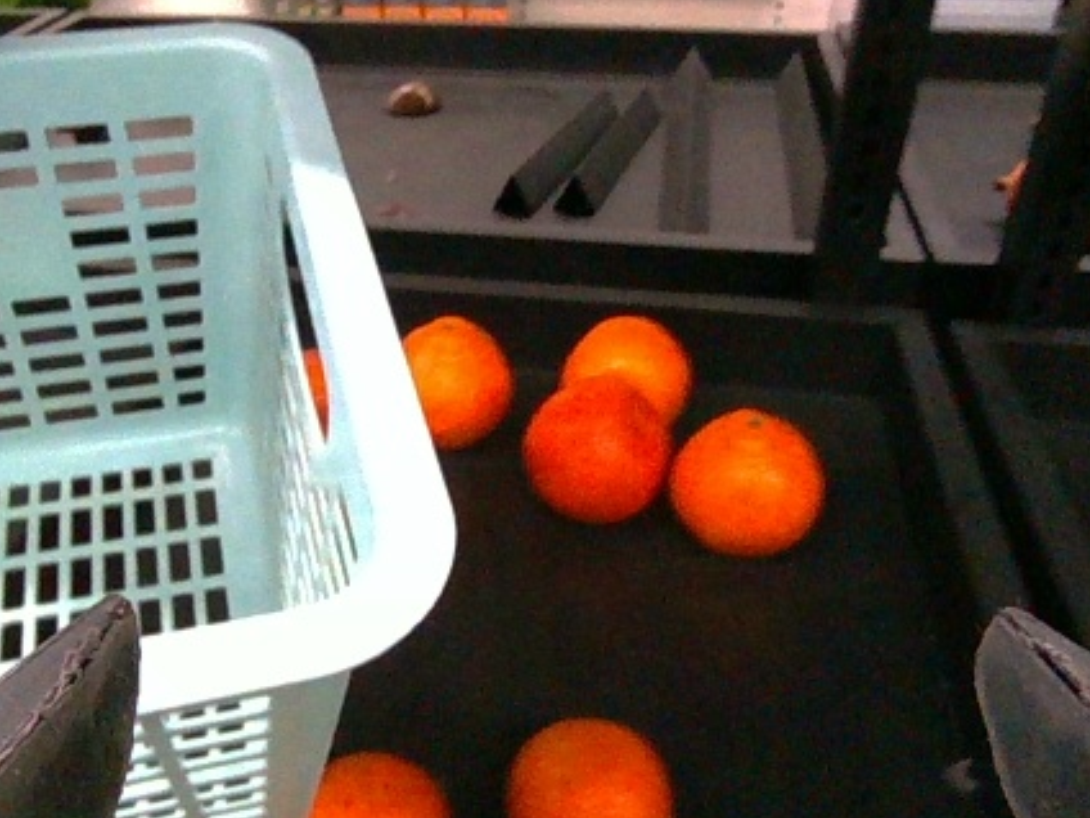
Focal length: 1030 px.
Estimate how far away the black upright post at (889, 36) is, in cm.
71.5
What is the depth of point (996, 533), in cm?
61.8
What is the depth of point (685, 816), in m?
0.504
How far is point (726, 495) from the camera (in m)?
0.622
